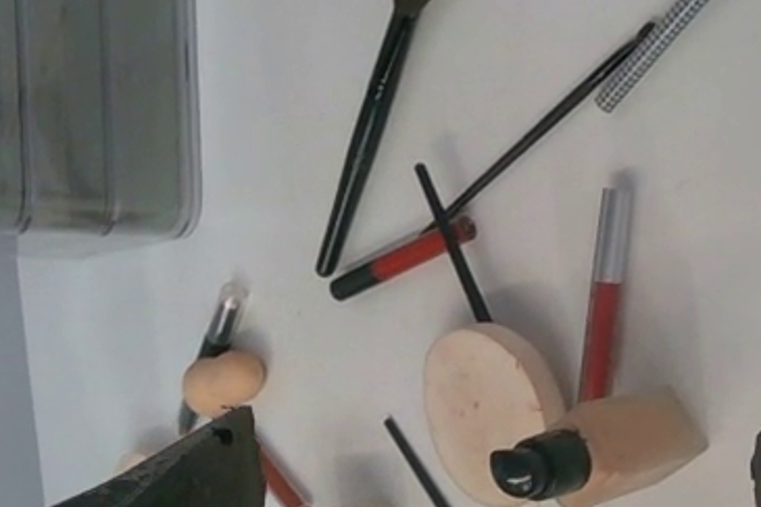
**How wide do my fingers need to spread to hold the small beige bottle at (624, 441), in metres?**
0.038 metres

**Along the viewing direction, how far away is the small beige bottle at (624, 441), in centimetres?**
33.3 centimetres

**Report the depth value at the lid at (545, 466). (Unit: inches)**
12.1 inches

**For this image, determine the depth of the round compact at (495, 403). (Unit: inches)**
16.2 inches

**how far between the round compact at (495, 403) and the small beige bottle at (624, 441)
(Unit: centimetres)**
9.3 centimetres

